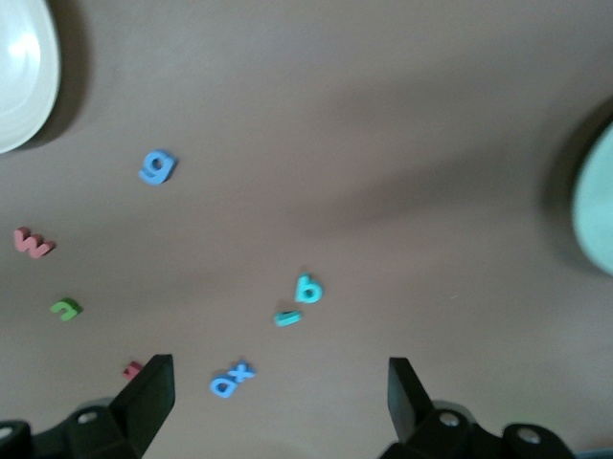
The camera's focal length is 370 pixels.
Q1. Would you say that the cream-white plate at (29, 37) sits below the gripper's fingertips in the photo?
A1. no

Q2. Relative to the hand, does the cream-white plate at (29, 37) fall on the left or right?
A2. left

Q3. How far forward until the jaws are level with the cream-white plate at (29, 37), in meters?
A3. 0.152 meters

